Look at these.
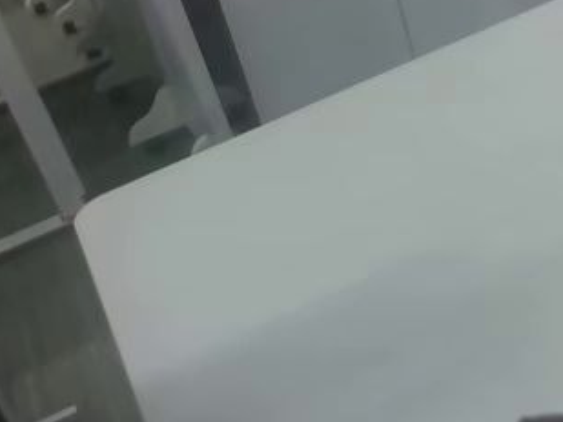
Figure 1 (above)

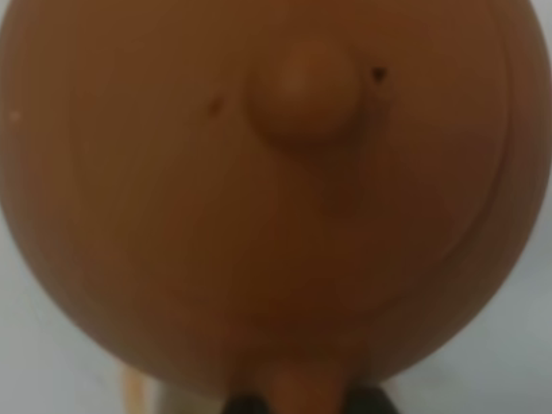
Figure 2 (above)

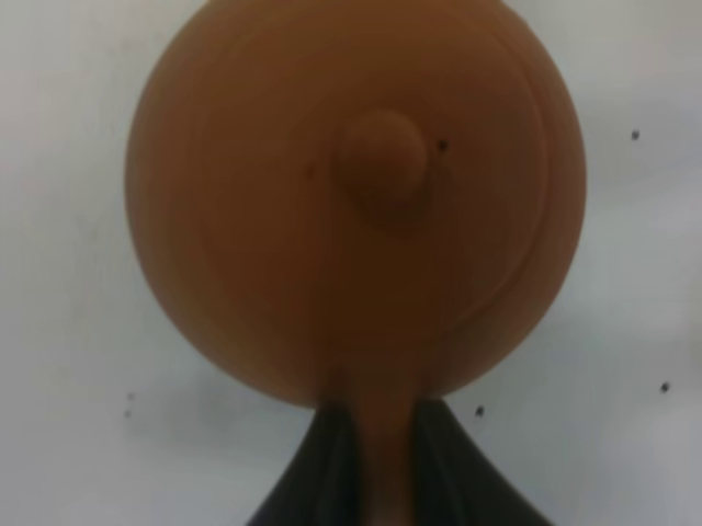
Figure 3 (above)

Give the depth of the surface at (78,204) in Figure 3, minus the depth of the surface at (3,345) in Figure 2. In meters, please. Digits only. -0.08
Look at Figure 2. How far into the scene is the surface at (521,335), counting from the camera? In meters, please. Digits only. 0.29
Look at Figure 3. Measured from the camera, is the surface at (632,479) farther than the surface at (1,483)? yes
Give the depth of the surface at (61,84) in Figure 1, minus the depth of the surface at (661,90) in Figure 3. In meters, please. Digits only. 3.07
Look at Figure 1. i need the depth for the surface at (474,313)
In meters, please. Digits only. 0.59
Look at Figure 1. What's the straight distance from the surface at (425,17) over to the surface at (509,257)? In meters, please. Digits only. 0.74
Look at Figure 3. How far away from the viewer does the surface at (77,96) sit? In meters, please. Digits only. 0.19
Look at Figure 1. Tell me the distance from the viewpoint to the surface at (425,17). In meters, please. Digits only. 1.32
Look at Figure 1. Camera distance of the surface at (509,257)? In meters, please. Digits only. 0.62
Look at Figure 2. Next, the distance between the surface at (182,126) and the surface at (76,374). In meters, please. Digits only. 0.16
